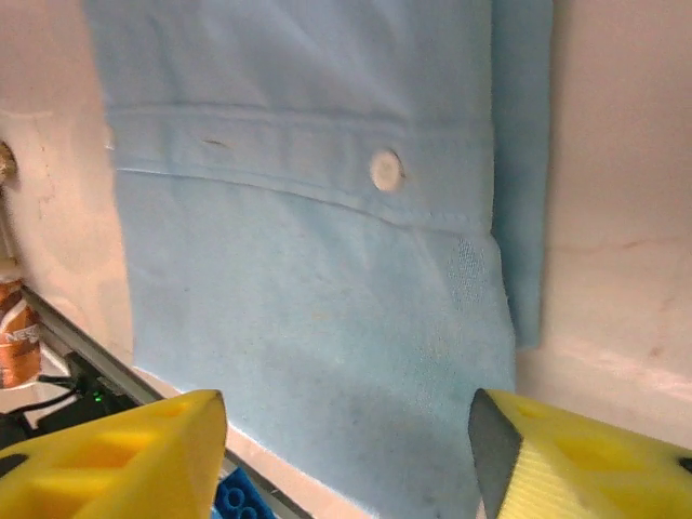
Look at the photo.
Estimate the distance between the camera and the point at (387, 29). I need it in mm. Depth: 142 millimetres.
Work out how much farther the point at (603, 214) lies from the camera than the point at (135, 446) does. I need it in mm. The point at (603, 214) sits 55 millimetres further back.
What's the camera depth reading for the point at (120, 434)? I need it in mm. That's 71 millimetres.
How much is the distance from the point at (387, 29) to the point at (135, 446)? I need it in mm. Roughly 140 millimetres in a straight line.
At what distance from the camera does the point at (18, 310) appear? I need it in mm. About 532 millimetres from the camera.
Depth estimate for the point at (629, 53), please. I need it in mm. I'd say 112 millimetres.
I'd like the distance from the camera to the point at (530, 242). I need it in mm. It's 140 millimetres away.
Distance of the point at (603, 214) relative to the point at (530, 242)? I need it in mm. About 23 millimetres apart.
